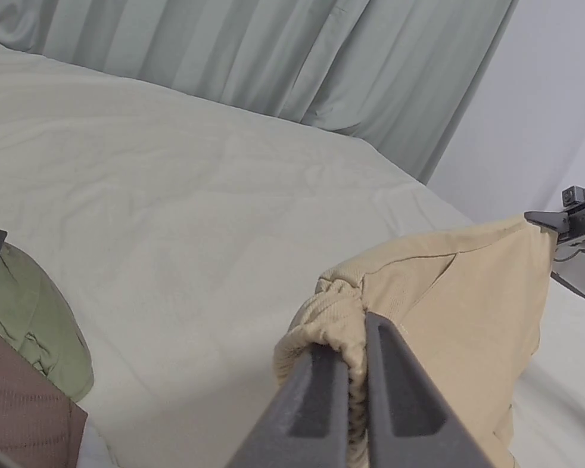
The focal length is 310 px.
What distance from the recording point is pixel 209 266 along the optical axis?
1.448 ft

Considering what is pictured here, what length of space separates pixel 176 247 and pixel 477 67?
2.219 metres

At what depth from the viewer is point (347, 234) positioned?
26.50 inches

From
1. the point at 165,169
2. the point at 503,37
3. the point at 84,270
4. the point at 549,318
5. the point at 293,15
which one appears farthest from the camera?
the point at 503,37

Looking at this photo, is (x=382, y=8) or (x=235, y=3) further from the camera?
(x=382, y=8)

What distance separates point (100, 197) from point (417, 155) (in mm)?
1996

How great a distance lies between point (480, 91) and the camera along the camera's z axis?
5.835 feet

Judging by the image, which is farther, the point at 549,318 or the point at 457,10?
the point at 457,10

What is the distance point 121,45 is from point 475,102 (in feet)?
7.100

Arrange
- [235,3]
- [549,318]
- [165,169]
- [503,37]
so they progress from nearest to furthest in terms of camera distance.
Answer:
[165,169] → [549,318] → [235,3] → [503,37]

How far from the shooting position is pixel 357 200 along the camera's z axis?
86.9 centimetres

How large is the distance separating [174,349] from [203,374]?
0.130ft

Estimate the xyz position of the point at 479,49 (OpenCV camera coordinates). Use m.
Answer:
(1.255, -1.210, 1.580)

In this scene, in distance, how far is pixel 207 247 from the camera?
471 mm

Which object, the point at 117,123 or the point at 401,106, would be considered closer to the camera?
the point at 117,123

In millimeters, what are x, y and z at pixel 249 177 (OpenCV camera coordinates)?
(-102, -127, 716)

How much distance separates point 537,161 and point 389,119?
112.2 centimetres

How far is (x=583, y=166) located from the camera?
1.711 m

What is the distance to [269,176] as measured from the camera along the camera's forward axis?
0.768m

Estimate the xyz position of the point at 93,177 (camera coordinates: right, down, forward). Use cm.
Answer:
(-32.9, -7.6, 46.8)

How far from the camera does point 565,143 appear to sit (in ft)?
4.939

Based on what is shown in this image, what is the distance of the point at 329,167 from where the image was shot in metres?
1.016

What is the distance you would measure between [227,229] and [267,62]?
944 millimetres
